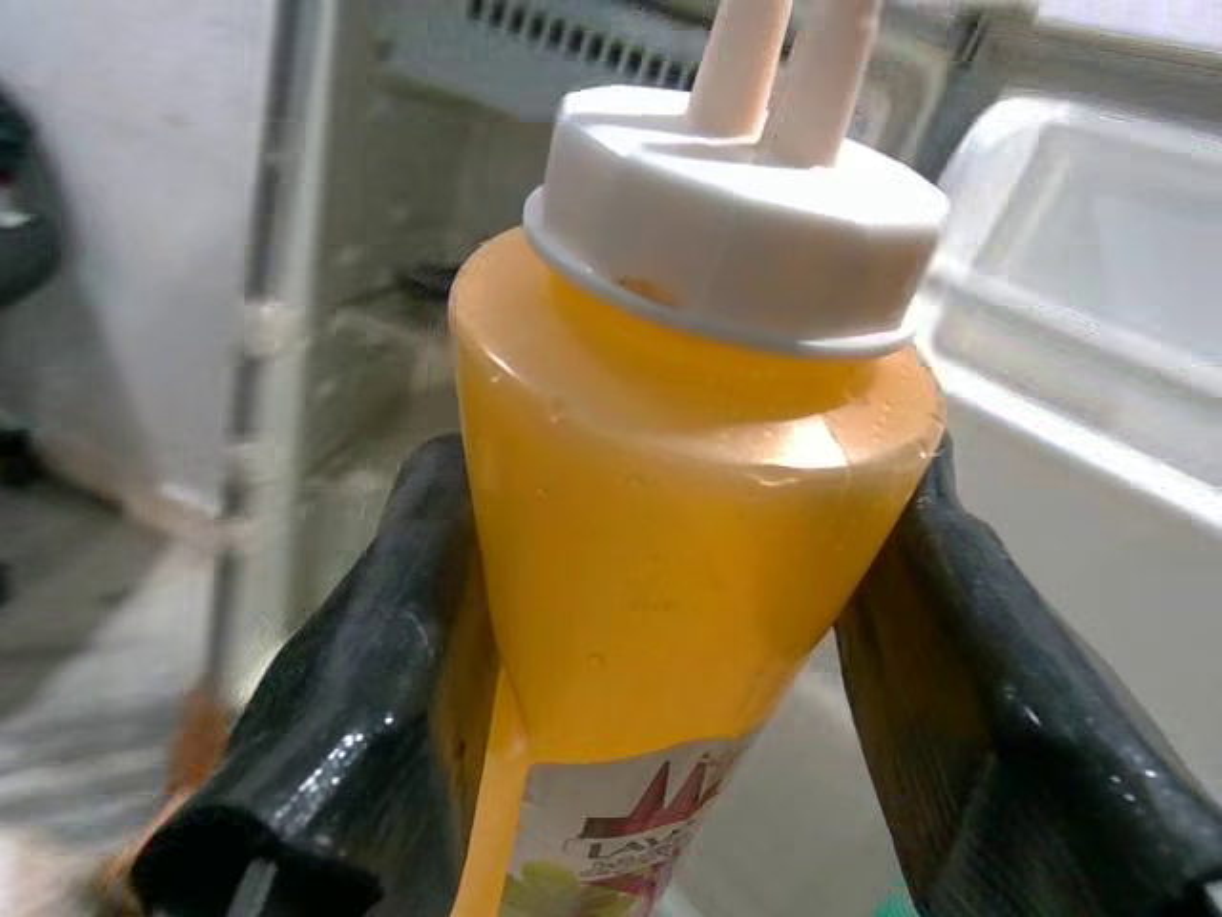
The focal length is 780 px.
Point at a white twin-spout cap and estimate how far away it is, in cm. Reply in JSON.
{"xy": [728, 218], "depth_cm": 5.5}
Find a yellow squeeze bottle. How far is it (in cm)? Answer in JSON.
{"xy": [701, 402], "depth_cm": 6.0}
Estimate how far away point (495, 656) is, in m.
0.08
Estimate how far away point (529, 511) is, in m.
0.07
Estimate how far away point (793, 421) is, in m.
0.06
